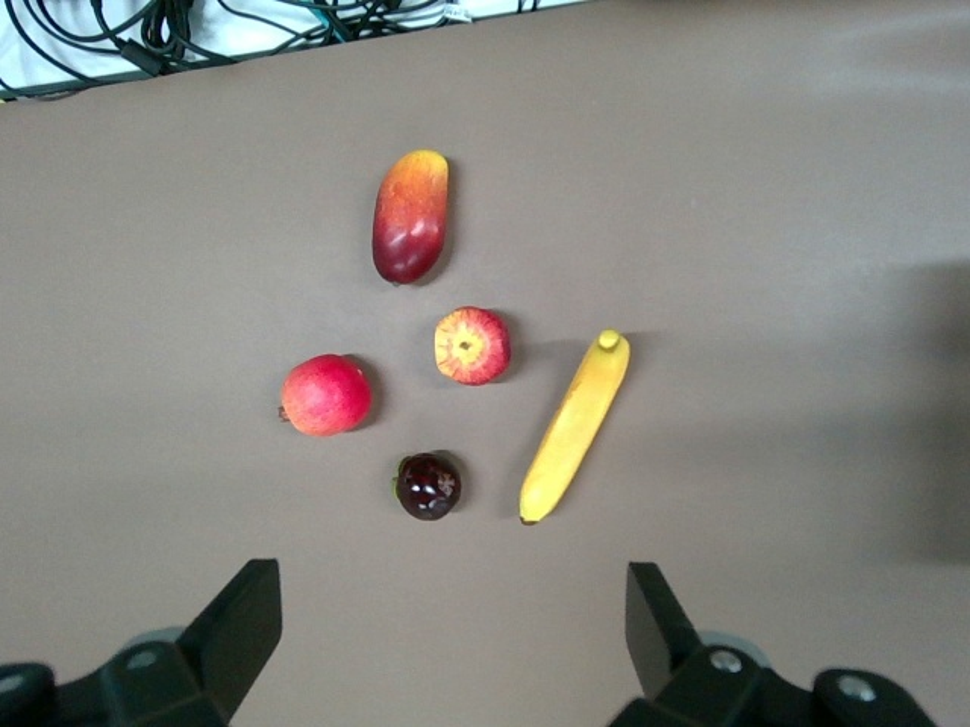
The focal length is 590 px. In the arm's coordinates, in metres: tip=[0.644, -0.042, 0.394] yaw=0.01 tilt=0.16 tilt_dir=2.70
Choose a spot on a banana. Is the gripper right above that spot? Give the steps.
Banana: pixel (597, 379)
Spot straight below the gripper: (539, 426)
Gap right in the image: about 0.053 m
Gap up in the image: about 0.046 m
Image right, in the arm's axes = (cos(yaw), sin(yaw)) = (cos(0.01), sin(0.01)) = (1.000, 0.010)
Image up, in the arm's axes = (-sin(yaw), cos(yaw)) = (-0.010, 1.000)
Move = gap right * image right + gap up * image up = 0.053 * (1.000, 0.010) + 0.046 * (-0.010, 1.000) = (0.053, 0.047) m
New position = tip + move = (0.644, -0.042) + (0.053, 0.047) = (0.697, 0.005) m
Length of the move = sqrt(0.053^2 + 0.047^2) = 0.071 m
Lined up (within 0.02 m)? 0.071 >= 0.02, so no
